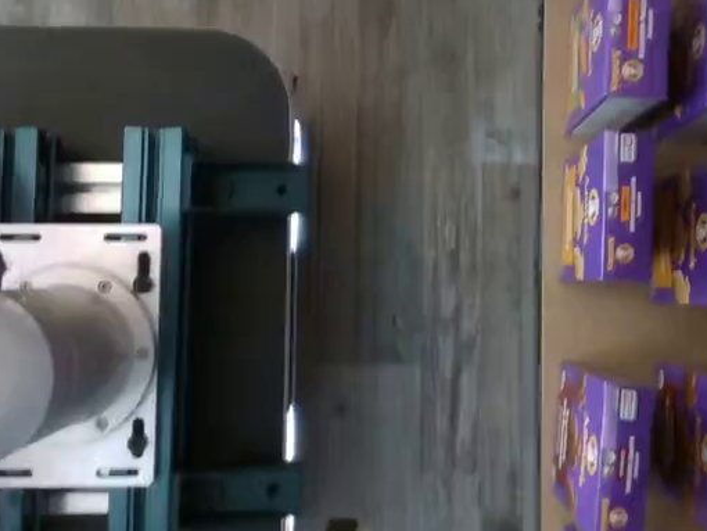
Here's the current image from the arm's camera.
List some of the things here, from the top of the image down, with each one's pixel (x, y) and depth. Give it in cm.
purple box: [607, 205], 76.5 cm
purple box: [571, 388], 87.9 cm
purple box: [607, 427], 74.7 cm
purple box: [673, 445], 87.1 cm

